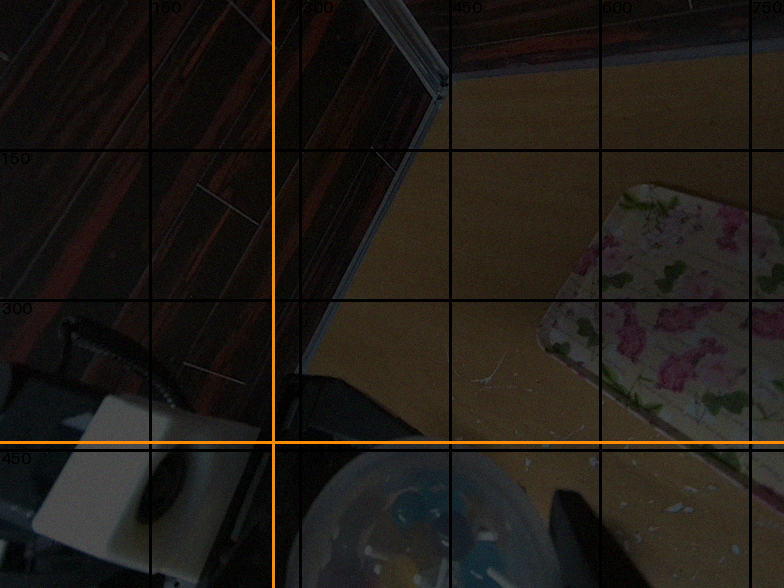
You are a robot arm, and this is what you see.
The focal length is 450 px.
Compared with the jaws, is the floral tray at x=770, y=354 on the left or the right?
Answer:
right
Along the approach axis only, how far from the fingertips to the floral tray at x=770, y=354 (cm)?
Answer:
25.2 centimetres
